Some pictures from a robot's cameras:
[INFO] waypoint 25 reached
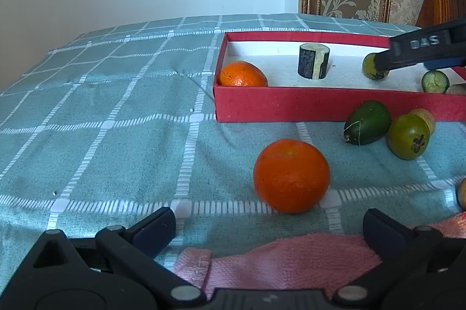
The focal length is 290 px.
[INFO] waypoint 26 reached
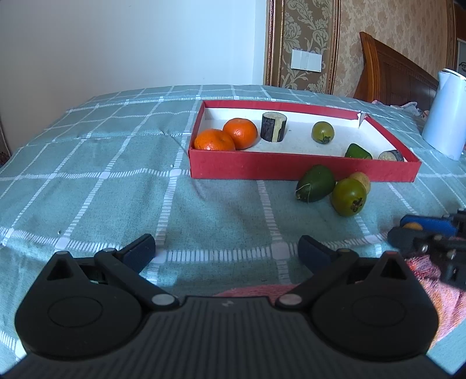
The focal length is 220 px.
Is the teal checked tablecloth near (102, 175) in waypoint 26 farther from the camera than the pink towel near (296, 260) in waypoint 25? yes
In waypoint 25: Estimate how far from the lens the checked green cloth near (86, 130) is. 22.4 centimeters
